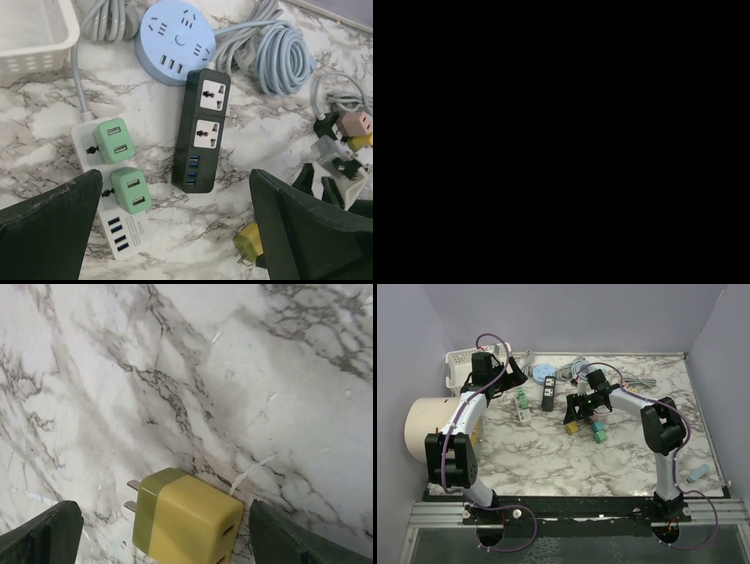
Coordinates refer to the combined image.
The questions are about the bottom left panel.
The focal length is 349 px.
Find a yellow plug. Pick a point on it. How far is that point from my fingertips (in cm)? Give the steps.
Where the fingertips would meet: at (163, 507), depth ~ 14.9 cm
Yellow plug: at (186, 526), depth ~ 15.3 cm
Ahead = object depth - fingertip depth = 15.3 - 14.9 = 0.4 cm
Right of the fingertips ~ 1.0 cm
Down from the fingertips ~ 0.9 cm
Total distance = sqrt(ahead**2 + right**2 + down**2) = sqrt(0.4**2 + 1.0**2 + 0.9**2) = 1.4 cm
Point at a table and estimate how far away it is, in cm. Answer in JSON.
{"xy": [354, 373], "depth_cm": 12.1}
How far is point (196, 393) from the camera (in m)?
0.164
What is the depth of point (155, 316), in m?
0.168
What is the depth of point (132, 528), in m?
0.218
